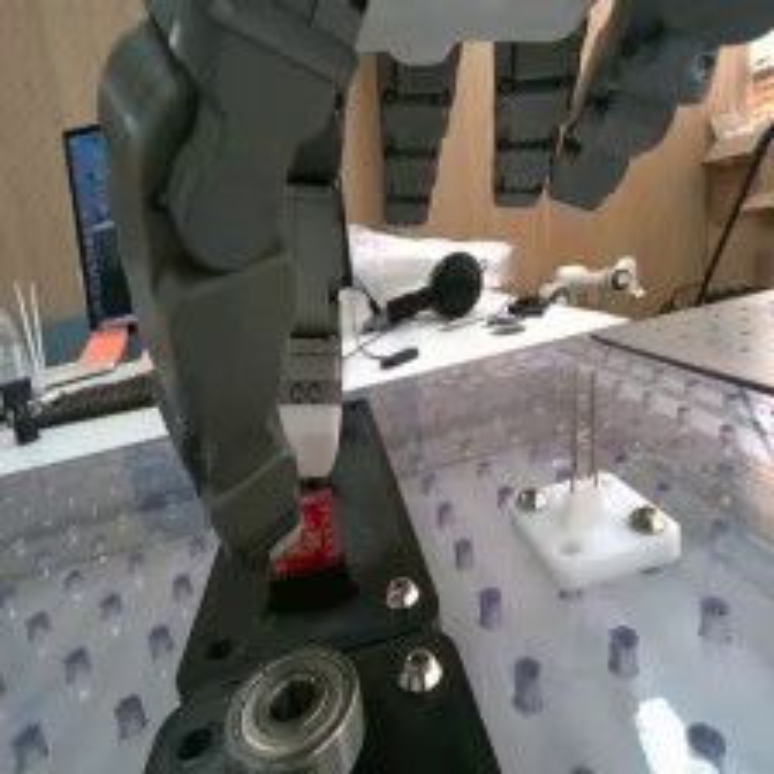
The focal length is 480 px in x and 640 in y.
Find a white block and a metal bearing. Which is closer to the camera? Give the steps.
White block: pixel (585, 537), depth ≈ 14.1 cm
Metal bearing: pixel (302, 713), depth ≈ 8.6 cm
Comparison: 8.6 < 14.1
Answer: metal bearing
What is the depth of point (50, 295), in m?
2.470
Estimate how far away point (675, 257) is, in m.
2.858
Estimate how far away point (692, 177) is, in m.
2.804
